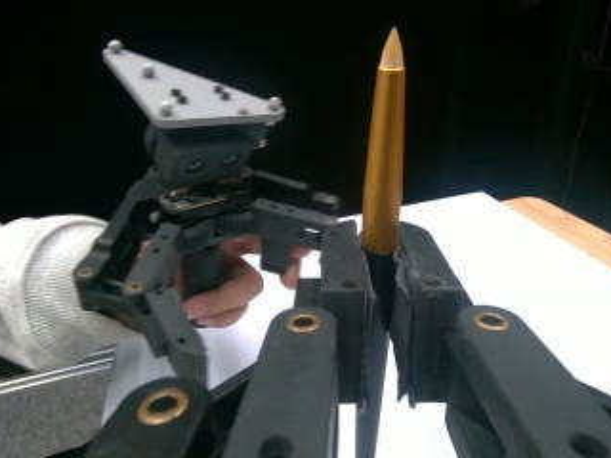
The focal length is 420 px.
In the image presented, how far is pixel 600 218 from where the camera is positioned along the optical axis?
4.376ft

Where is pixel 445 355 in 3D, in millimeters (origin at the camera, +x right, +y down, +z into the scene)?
(26, 23, 75)

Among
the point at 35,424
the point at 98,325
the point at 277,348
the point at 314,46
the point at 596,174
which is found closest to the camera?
the point at 277,348

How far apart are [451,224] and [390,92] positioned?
482 millimetres

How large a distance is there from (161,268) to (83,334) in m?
0.139

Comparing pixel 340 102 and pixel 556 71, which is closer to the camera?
pixel 340 102

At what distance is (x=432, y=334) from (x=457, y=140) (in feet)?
4.299

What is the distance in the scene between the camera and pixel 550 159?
51.69 inches

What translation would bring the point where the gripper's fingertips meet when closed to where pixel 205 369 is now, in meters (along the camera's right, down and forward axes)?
(-0.055, 0.047, 0.050)

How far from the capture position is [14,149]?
35.38 inches

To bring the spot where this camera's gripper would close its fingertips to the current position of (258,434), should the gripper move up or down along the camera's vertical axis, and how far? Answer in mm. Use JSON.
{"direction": "down", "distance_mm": 16}

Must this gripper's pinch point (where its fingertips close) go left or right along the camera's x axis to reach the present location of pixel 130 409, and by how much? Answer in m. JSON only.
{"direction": "left", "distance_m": 0.040}

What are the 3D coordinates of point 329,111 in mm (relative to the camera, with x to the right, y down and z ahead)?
(63, -302, 1068)

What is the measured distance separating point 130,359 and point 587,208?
1.493m

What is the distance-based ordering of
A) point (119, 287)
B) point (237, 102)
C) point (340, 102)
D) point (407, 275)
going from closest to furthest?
point (407, 275), point (119, 287), point (237, 102), point (340, 102)

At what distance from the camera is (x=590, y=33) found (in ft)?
3.719

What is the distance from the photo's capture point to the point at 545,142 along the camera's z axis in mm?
1301

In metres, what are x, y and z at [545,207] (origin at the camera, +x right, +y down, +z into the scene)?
(0.359, -0.033, 0.595)

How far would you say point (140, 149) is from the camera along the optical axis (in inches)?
37.04

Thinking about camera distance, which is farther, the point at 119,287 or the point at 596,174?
the point at 596,174

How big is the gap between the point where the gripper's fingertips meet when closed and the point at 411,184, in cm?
122.6

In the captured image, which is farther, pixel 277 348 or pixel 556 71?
pixel 556 71

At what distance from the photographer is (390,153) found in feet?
0.277

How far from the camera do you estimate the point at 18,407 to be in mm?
1240

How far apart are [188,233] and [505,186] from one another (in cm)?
143.0

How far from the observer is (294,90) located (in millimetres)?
1018

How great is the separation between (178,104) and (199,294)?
11.9 centimetres
